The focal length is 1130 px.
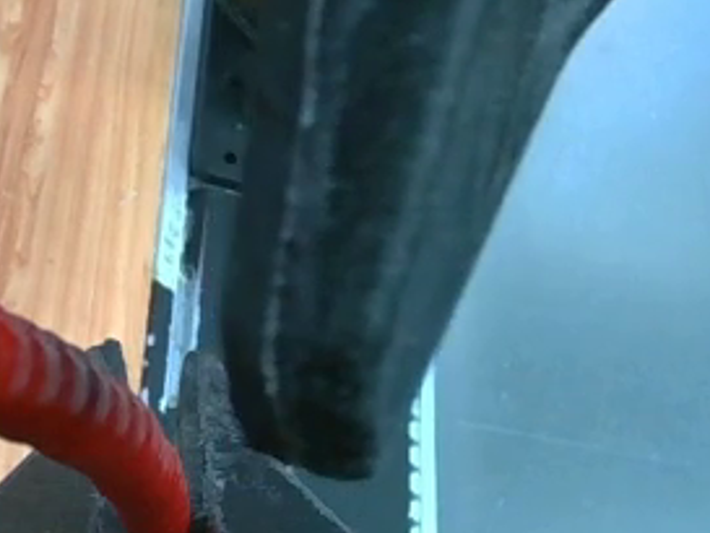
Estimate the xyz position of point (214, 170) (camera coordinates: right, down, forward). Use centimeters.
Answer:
(-6.1, -4.1, 48.0)

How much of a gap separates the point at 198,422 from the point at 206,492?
0.061ft

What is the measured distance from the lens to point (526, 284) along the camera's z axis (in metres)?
0.546

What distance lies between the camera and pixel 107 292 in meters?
0.437

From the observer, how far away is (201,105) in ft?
1.608

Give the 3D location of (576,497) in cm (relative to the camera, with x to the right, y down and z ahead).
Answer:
(9.2, 9.9, 50.9)

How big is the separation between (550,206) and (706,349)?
0.103 m

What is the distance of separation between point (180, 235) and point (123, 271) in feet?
0.106

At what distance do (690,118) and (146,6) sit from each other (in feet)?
1.039

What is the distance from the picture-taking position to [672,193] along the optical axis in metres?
0.620

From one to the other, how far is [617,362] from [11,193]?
292 millimetres

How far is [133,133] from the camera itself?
1.548 feet

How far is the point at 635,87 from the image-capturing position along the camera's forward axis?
0.641m

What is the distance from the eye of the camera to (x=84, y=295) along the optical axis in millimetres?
431

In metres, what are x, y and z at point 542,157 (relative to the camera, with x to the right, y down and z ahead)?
(0.091, -0.055, 0.584)

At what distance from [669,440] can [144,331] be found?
0.257 m

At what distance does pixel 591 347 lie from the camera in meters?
0.549

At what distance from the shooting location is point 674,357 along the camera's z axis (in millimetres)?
573
